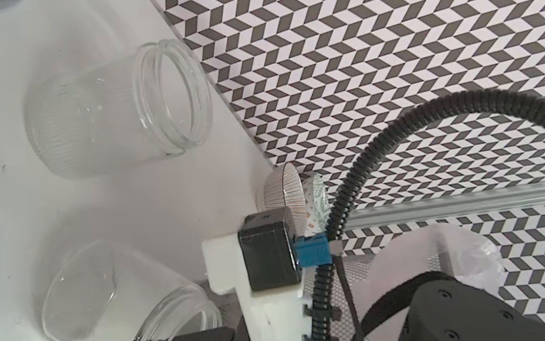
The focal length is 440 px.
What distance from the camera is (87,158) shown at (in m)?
0.327

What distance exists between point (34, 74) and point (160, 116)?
13.8 centimetres

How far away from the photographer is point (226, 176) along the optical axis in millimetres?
700

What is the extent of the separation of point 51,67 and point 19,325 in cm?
19.9

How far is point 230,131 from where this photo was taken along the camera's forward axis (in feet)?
2.417

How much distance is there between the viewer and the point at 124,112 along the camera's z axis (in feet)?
0.958

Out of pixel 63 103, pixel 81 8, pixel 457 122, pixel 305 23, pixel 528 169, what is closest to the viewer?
pixel 63 103

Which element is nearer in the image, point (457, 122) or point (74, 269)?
point (74, 269)

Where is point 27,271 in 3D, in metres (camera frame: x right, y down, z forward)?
(-0.184, 0.071, 0.311)

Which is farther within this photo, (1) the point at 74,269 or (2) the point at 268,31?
(2) the point at 268,31

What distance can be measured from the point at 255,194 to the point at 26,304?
0.495 meters

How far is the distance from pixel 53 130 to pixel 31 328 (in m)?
0.137

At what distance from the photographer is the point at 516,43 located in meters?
0.608

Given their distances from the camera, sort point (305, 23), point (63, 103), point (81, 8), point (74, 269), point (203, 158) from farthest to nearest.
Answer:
point (203, 158) > point (305, 23) > point (81, 8) > point (74, 269) > point (63, 103)

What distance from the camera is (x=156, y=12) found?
55.5 cm

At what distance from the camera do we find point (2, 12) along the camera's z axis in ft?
1.024

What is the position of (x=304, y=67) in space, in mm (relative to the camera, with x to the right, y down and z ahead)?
(44, -142, 649)

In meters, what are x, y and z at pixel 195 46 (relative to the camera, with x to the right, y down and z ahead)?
(-0.111, -0.168, 0.611)

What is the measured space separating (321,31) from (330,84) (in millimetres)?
103

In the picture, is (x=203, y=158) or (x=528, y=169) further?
(x=528, y=169)

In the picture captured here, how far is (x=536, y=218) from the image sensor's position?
0.949 meters

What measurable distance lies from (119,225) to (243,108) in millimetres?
347

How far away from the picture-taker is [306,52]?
0.622 m
